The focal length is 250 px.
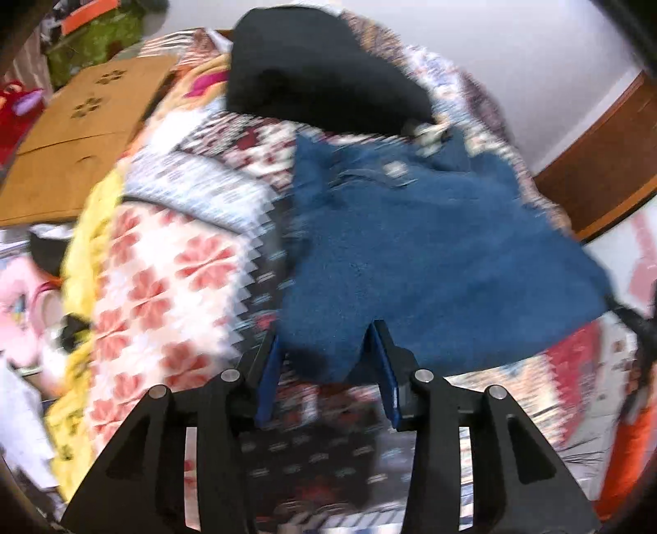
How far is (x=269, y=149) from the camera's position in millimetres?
213

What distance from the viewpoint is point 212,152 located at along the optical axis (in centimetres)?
18.1

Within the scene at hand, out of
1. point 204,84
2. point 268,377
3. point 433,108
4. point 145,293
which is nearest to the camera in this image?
point 268,377

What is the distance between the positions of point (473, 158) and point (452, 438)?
0.377 metres

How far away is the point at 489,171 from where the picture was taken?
0.300 metres

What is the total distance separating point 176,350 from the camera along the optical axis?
13.5 cm

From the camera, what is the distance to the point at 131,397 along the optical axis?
116 mm

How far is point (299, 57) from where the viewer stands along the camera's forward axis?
7.53 inches

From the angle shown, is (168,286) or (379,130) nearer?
(168,286)

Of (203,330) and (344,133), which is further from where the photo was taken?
(344,133)

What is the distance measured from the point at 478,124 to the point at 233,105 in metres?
0.615

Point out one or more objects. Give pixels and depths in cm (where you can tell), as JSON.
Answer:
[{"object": "cardboard box", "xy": [78, 136]}, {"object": "black garment", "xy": [324, 70], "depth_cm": 19.6}, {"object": "patchwork bedspread", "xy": [172, 263], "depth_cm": 15.1}]

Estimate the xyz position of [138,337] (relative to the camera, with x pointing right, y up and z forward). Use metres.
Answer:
(-0.132, -0.050, 0.133)

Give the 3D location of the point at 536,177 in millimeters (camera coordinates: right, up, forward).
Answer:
(1875, 793, 1592)

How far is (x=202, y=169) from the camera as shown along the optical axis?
17.4cm

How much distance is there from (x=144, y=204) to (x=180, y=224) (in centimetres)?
3.8

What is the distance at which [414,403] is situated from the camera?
0.224 ft

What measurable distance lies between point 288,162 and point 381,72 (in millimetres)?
150
